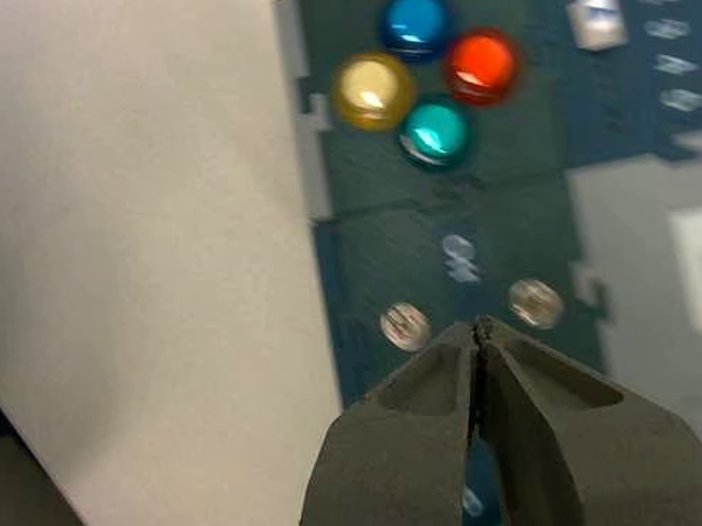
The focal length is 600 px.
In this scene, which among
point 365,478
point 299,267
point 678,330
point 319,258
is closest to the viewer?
point 365,478

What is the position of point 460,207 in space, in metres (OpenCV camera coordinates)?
(0.045, -0.023, 0.243)

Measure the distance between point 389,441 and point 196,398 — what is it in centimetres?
30.4

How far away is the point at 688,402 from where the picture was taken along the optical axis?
0.721 ft

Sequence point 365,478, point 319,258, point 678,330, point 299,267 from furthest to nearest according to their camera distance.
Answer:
point 299,267, point 319,258, point 678,330, point 365,478

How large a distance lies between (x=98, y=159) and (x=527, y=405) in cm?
35.1

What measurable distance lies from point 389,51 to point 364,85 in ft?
0.065

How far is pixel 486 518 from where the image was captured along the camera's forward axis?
23.2cm

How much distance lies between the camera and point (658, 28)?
223mm

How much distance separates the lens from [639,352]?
0.225 metres

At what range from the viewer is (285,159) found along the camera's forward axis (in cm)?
35.3

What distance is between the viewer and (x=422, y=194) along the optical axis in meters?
0.247

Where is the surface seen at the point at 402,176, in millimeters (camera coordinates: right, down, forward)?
(22, -36, 249)

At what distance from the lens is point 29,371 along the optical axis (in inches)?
15.40

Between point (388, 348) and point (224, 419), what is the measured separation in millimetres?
150

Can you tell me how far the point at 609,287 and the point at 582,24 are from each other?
10.7 cm

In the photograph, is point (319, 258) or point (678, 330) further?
point (319, 258)

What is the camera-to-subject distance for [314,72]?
0.259m

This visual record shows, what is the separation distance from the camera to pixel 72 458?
0.384 metres

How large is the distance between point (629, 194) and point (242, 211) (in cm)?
21.7

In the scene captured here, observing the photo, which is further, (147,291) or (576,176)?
(147,291)

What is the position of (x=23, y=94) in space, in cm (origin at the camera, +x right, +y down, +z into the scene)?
(-19.8, -10.5, 39.5)

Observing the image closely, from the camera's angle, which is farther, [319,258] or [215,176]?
[215,176]
